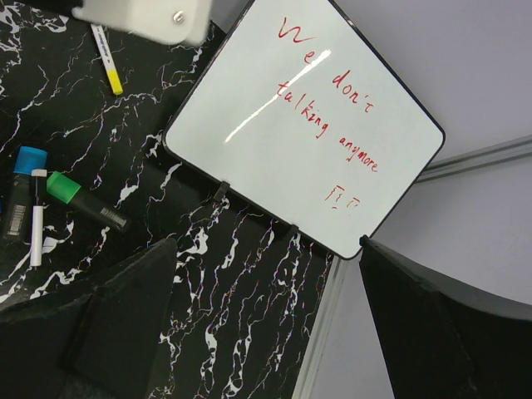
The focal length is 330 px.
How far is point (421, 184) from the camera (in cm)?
68.2
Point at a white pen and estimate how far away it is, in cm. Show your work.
Location: (37, 174)
Edges: (37, 265), (39, 170)
Span in the image = √((39 - 37)² + (265 - 170)²) = 95 px
Physical span ≈ 10.6 cm
Depth = focal length × physical span / span in the image = 330 × 10.6 / 95 = 36.8 cm
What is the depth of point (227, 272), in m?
0.50
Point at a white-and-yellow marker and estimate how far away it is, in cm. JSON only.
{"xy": [98, 32], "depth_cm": 44.6}
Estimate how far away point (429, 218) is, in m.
0.62
